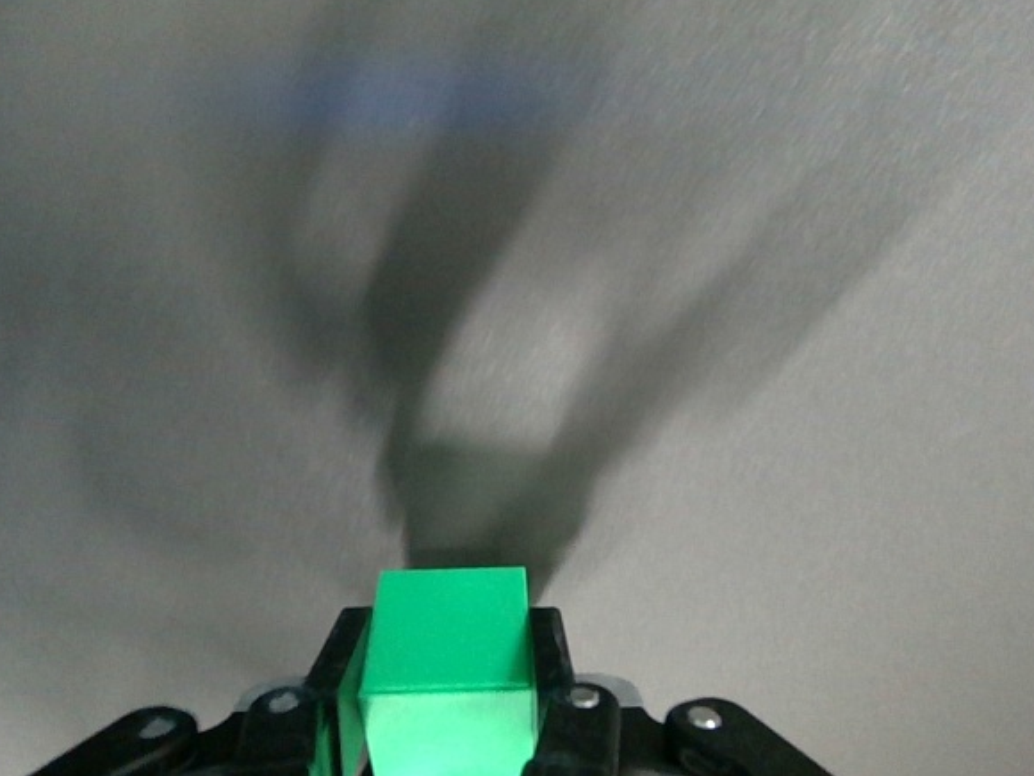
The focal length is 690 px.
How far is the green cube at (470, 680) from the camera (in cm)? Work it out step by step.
Actual size ≈ 3.2 cm
Opposite edges: (362, 682), (531, 679)
Size in pixels = √((531 - 362)² + (682 - 679)²) = 169 px
Distance from the camera = focal length × actual size / size in pixels = 690 × 3.2 / 169 = 13.1 cm
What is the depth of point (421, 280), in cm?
14.8
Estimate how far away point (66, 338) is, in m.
0.163
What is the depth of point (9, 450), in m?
0.181
